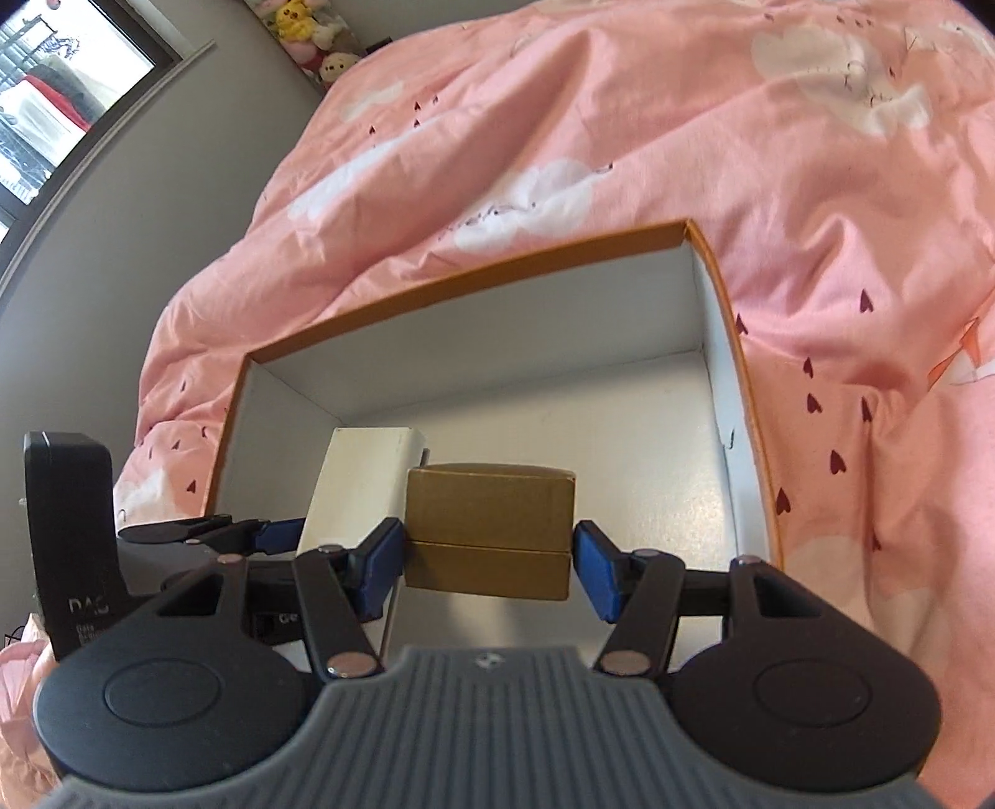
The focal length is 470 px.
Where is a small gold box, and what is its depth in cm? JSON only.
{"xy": [489, 529], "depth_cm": 13.3}
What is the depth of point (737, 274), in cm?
26.4
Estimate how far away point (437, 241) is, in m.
0.383
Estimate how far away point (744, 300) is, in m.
0.274
